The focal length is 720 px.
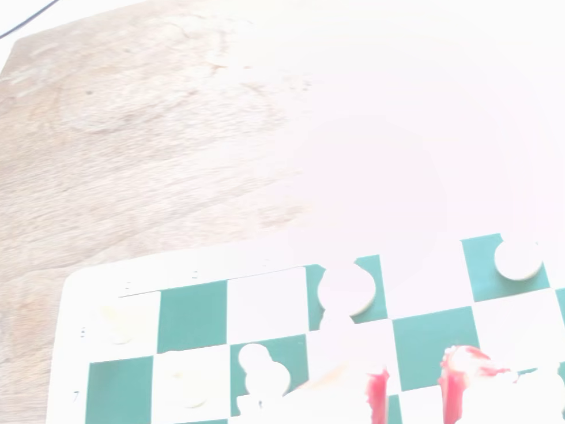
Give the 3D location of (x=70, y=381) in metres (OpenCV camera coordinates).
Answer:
(-0.108, 0.083, 0.329)

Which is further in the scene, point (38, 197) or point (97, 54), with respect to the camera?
point (97, 54)

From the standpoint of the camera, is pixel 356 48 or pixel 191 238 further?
pixel 356 48

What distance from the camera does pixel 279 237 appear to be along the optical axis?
357 mm

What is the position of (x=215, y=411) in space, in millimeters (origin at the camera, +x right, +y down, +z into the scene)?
(-31, 87, 302)

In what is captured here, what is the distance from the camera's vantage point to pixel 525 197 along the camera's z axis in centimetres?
33.8

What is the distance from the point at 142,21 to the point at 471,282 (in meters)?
0.340

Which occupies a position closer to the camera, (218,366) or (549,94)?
(218,366)

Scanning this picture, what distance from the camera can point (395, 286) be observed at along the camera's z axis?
323mm

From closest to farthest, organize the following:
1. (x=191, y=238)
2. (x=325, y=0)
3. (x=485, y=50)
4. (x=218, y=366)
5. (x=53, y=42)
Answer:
(x=218, y=366) → (x=191, y=238) → (x=485, y=50) → (x=325, y=0) → (x=53, y=42)

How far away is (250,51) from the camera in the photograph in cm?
46.4

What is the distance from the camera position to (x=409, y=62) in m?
0.423

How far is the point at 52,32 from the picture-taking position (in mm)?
555

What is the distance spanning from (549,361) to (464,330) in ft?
0.133

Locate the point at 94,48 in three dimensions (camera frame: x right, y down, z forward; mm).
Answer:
(-149, -126, 519)

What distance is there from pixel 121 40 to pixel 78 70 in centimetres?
4.1

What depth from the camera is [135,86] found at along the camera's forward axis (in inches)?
18.52

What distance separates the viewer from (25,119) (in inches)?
18.97

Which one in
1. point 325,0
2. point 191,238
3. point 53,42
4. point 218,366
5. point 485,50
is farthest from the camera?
point 53,42

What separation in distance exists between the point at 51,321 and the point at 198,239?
3.67 inches

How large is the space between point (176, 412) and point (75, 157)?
0.655 feet

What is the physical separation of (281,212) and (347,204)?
1.35 inches

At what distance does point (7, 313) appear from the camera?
36.7cm
